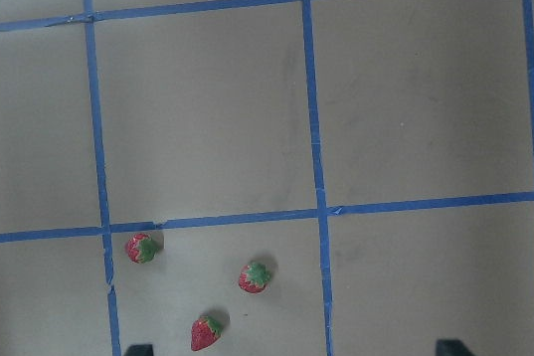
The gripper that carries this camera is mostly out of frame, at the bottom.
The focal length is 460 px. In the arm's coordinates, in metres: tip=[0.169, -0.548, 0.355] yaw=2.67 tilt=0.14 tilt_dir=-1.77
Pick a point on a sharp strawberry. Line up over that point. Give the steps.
Sharp strawberry: at (141, 249)
Where the gripper would land: (284, 246)
Error right in the picture ≈ -0.153 m
Error up in the picture ≈ 0.004 m
Picture right, in the arm's axes = (cos(yaw), sin(yaw)) = (cos(2.67), sin(2.67)) = (-0.891, 0.454)
Picture up, in the arm's axes = (-sin(yaw), cos(yaw)) = (-0.454, -0.891)
Move = error right × picture right + error up × picture up = -0.153 × (-0.891, 0.454) + 0.004 × (-0.454, -0.891) = (0.135, -0.073) m
Target = tip + move = (0.169, -0.548) + (0.135, -0.073) = (0.304, -0.621) m
Length of the move = √(0.135² + (-0.073)²) = 0.153 m
Lined up to begin with (within 0.02 m)? 0.153 ≥ 0.02, so no
